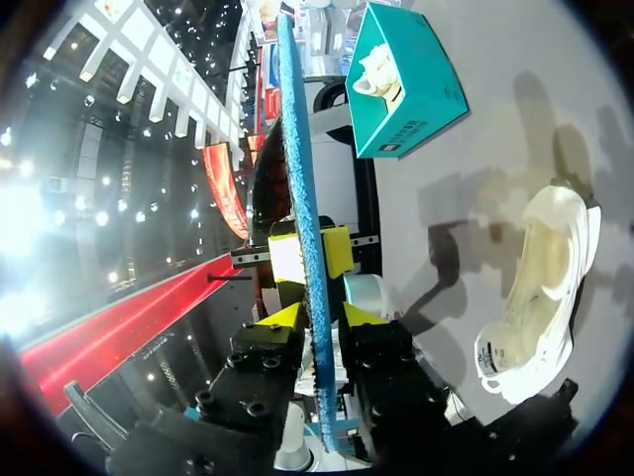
### the camera and point (400,174) more than 100 cm apart? Return a boolean.
false

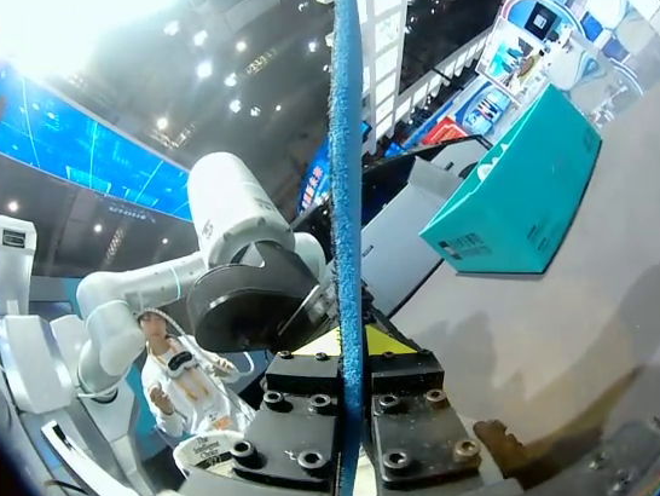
### the camera and point (549,113) more than 50 cm apart? Return a boolean.
false

